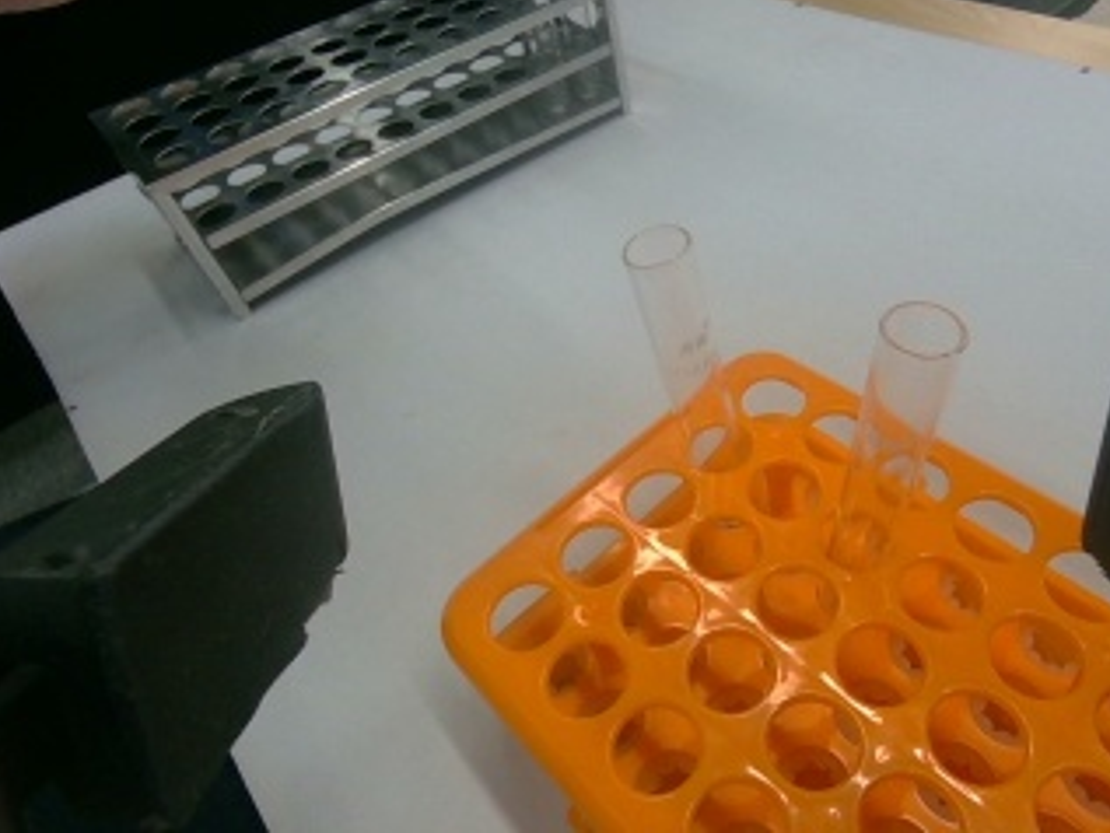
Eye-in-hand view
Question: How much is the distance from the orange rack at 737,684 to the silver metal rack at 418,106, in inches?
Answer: 13.2 in

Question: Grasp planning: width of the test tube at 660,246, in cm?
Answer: 1.3 cm

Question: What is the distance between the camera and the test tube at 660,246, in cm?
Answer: 15.9 cm

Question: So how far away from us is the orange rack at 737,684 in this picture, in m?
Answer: 0.166 m

